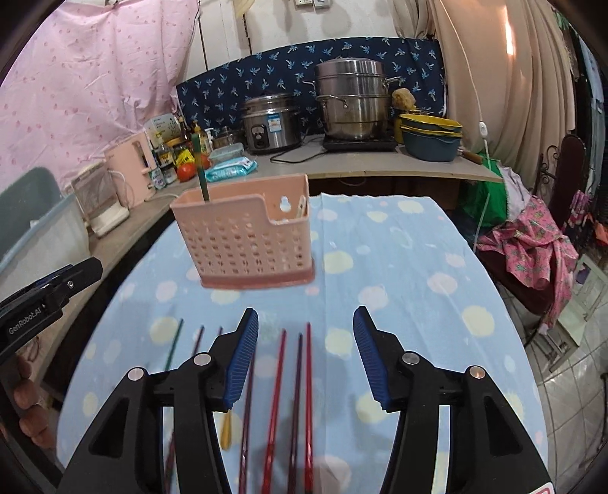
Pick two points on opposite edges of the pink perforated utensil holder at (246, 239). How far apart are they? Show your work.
Physical size ≈ 15.9 cm
Opposite edges: (237, 181), (249, 288)
Size in the image = √((249 - 237)² + (288 - 181)²) = 108 px
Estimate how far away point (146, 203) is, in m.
0.659
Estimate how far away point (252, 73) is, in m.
0.919
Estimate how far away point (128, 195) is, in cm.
62.8
